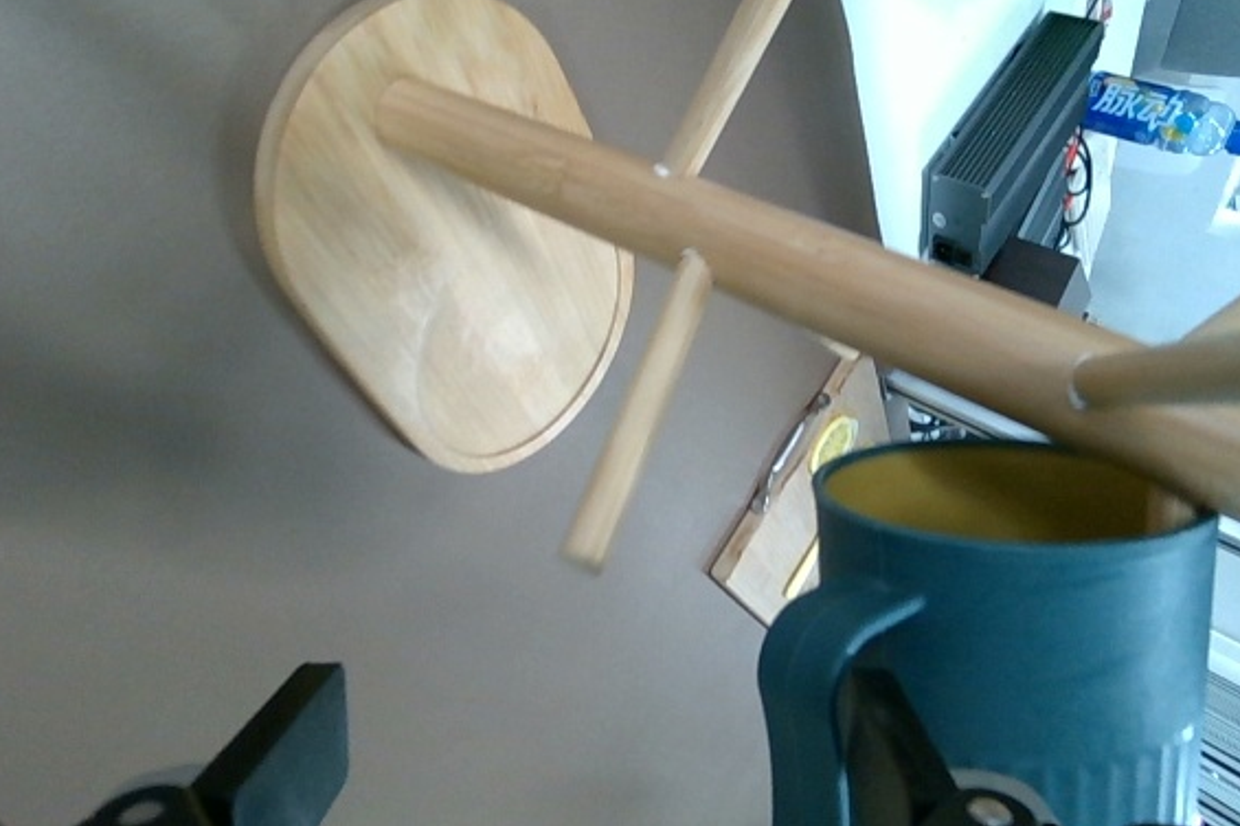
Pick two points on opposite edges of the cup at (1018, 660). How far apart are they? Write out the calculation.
Real size ≈ 8.1 cm
Opposite edges: (760, 660), (1205, 660)
Size in pixels = 1205 - 760 = 445 px
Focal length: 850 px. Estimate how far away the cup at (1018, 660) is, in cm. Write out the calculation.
Distance = focal length * real size / size in pixels = 850 * 8.1 / 445 = 15.5 cm
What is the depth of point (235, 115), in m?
0.24
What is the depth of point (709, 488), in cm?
61.6
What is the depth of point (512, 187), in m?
0.24
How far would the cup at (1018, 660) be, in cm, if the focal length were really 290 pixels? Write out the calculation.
Distance = focal length * real size / size in pixels = 290 * 8.1 / 445 = 5.3 cm
